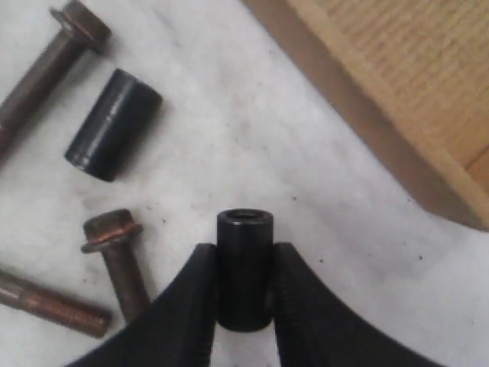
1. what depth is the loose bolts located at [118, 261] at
approx. 119 millimeters
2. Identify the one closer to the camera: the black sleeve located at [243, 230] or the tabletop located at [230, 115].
the black sleeve
